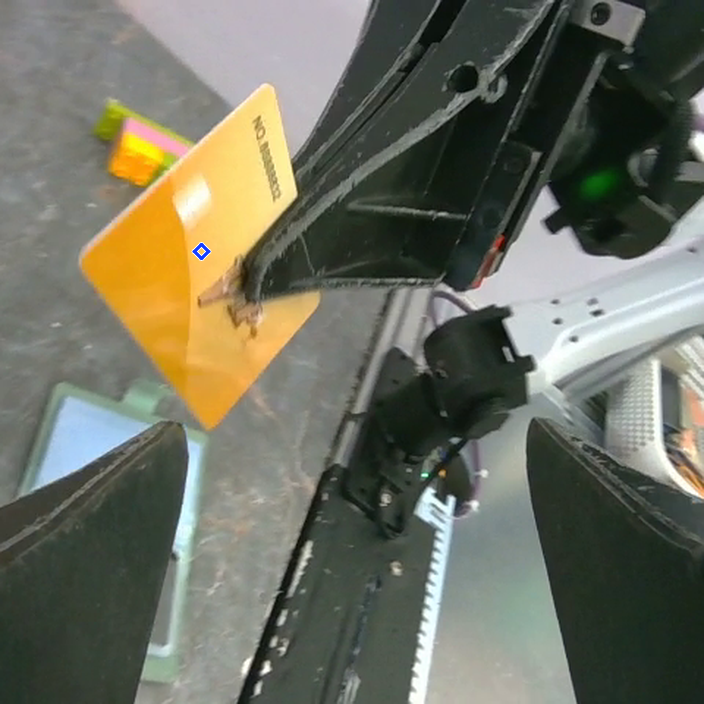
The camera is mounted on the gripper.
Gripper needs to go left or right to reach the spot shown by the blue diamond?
left
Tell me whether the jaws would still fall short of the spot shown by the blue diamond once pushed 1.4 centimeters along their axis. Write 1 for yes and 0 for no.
1
